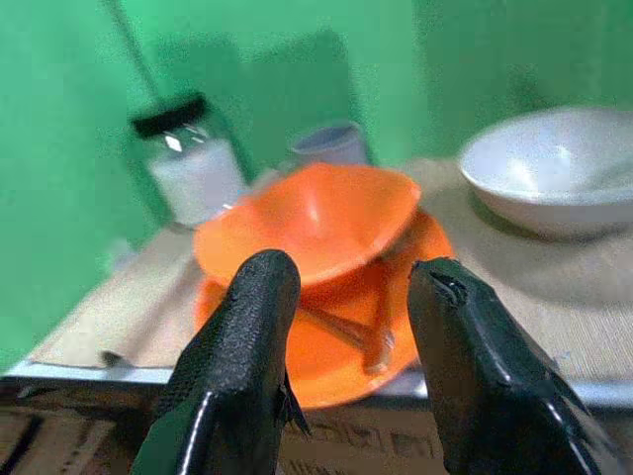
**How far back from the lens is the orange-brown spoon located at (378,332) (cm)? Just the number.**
28.4

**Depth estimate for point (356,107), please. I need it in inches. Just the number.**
19.7

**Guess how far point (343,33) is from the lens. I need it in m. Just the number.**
0.461

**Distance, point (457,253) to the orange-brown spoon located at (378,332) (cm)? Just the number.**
11.4

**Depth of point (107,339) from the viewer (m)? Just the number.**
0.395

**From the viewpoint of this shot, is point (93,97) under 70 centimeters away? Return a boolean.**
True

